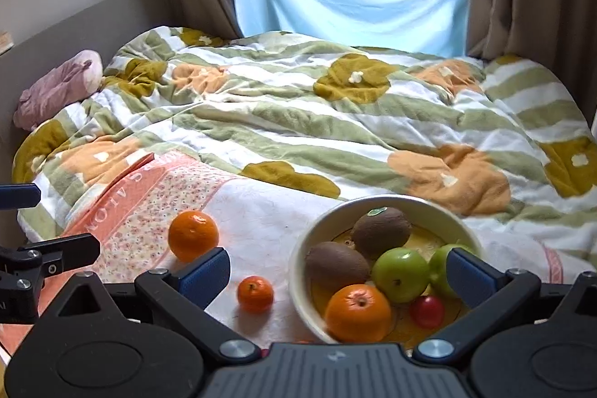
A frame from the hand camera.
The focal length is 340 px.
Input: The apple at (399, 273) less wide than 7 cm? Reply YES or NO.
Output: YES
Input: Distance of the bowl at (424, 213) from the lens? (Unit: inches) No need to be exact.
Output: around 15 in
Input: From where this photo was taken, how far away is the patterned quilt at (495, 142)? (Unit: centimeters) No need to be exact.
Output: around 77 cm
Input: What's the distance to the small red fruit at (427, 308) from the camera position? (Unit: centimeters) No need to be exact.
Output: around 28 cm
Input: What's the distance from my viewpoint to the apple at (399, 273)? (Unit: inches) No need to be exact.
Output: around 12 in
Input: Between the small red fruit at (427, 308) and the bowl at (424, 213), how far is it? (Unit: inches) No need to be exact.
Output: around 5 in
